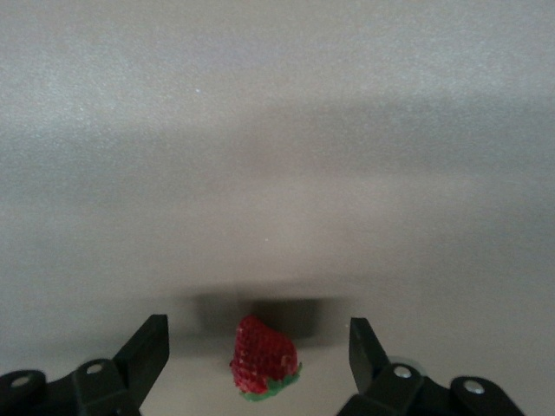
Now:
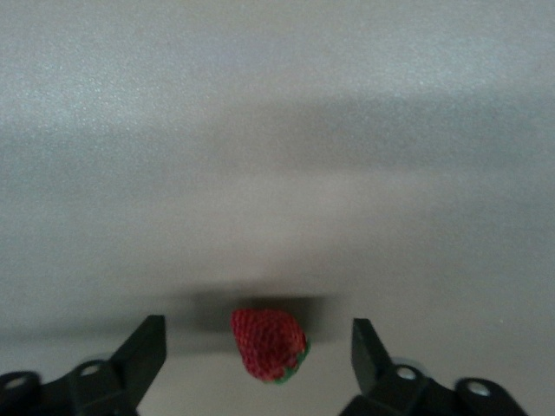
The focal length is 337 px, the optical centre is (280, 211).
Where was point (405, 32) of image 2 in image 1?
[196, 26]
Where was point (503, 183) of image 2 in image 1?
[326, 184]
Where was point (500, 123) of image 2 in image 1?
[313, 120]
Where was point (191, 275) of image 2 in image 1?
[13, 278]
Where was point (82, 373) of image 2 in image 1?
on the gripper
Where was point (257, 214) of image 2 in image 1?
[71, 216]
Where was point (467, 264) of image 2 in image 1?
[300, 270]
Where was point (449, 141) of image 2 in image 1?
[260, 140]
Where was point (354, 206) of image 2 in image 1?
[169, 208]
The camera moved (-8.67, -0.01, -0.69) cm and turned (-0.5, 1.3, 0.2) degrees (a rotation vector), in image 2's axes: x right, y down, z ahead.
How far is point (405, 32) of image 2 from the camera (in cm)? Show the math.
Same point in image 1: (196, 26)
Lens distortion: small
Without the rotation = (196, 26) rotated by (0.5, -1.3, -0.2) degrees = (187, 21)
Shift in x = 187 - 405 = -218 px
Pixels from centre = 187 - 280 = -93 px
Depth = (focal length · move right - pixels from centre · move ahead) / shift = (337 · (-8.67) - (-93) · (-0.69)) / (-218) = (-2921.79 - 64.17) / (-218) = -2985.96 / (-218) = 13.7 cm
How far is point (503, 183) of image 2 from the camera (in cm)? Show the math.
Same point in image 1: (326, 184)
Lens distortion: small
Without the rotation = (326, 184) rotated by (0.5, -1.3, -0.2) degrees = (318, 181)
Shift in x = 318 - 503 = -185 px
Pixels from centre = 318 - 280 = 38 px
Depth = (focal length · move right - pixels from centre · move ahead) / shift = (337 · (-8.67) - 38 · (-0.69)) / (-185) = (-2921.79 - (-26.22)) / (-185) = -2895.57 / (-185) = 15.7 cm
